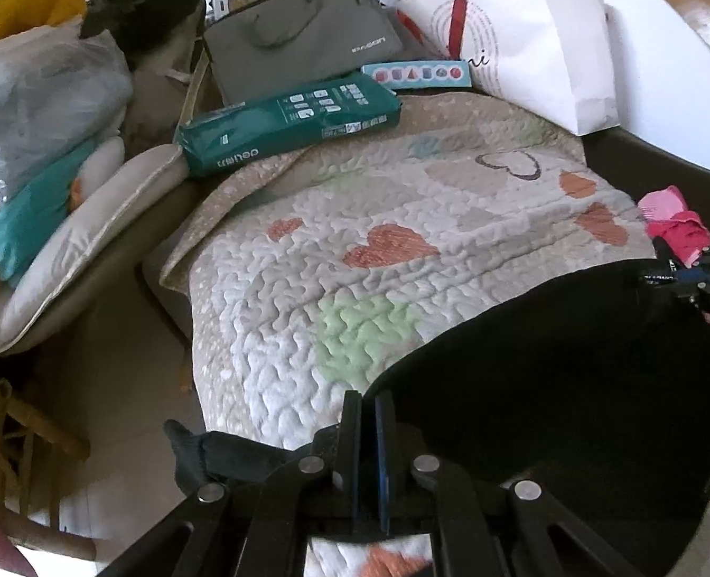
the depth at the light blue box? Maybe 51.0 cm.
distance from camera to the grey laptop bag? Close to 52.1 cm.
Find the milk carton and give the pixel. No milk carton in view, so I can't say.
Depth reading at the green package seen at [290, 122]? 40.9 cm from the camera.
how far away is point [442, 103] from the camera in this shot Around 50.9 cm.
